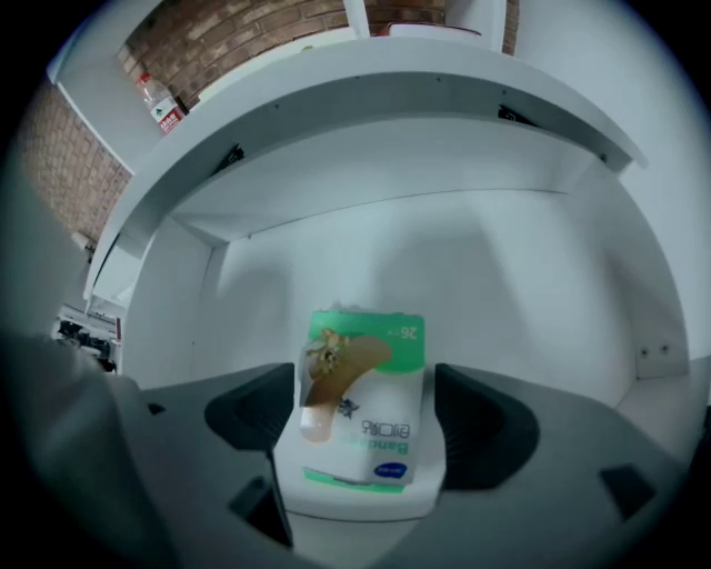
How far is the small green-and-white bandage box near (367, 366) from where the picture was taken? Around 8 cm.
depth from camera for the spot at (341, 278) It's 13 cm away.
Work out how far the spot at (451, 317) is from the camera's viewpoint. Close to 10 cm.
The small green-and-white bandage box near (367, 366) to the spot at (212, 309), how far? Best guess: 17 cm.
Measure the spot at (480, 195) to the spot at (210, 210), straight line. Somewhere around 27 cm.
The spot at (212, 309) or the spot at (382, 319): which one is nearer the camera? That would be the spot at (382, 319).
